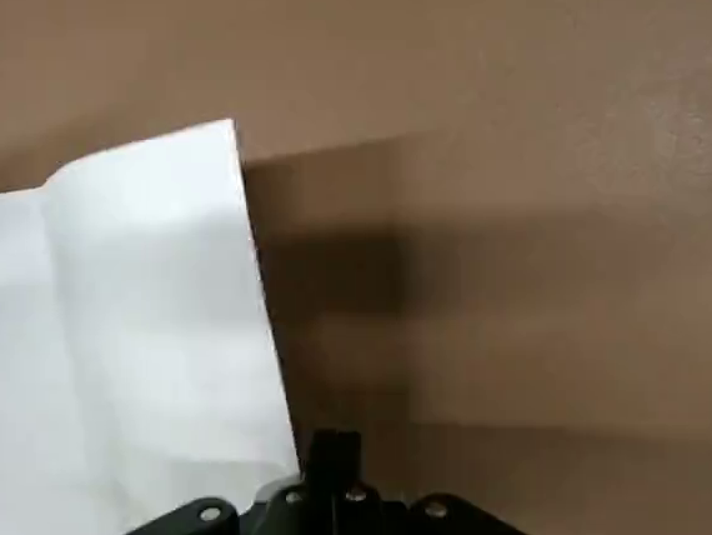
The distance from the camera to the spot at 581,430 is 138 millimetres.
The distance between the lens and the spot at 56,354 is 216 millimetres.
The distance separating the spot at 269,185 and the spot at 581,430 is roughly 126 millimetres.
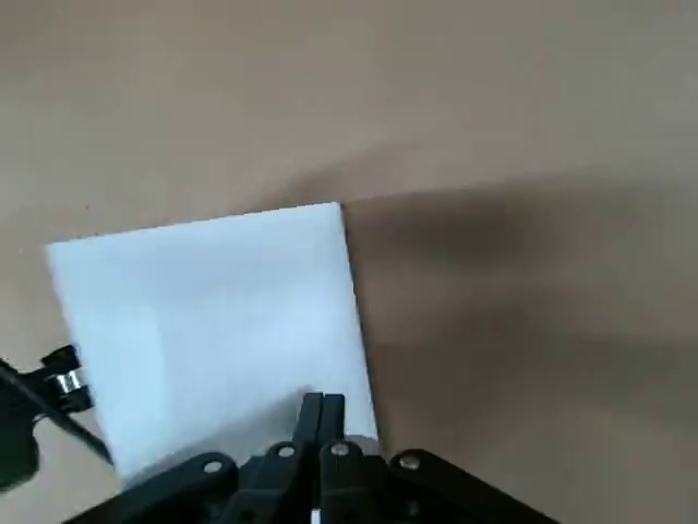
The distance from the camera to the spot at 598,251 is 163 millimetres.
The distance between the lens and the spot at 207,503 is 96 millimetres.
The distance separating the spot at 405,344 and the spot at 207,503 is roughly 140 millimetres.
